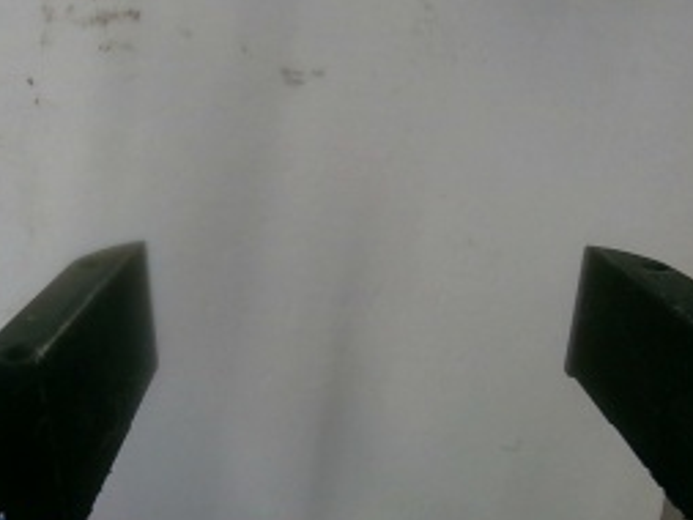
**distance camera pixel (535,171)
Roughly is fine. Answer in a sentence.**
It's roughly 9 inches from the lens.

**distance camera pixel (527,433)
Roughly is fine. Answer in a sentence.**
It's roughly 9 inches from the lens.

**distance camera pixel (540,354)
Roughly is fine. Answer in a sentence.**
It's roughly 9 inches from the lens.

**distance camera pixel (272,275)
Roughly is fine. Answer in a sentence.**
It's roughly 9 inches from the lens.

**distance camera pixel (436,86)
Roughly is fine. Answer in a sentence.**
It's roughly 9 inches from the lens.

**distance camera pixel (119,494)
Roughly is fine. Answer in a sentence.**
It's roughly 9 inches from the lens.

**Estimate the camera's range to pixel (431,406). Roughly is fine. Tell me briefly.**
9 inches.

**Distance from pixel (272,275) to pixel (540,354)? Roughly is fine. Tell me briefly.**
Around 4 inches, point to point.

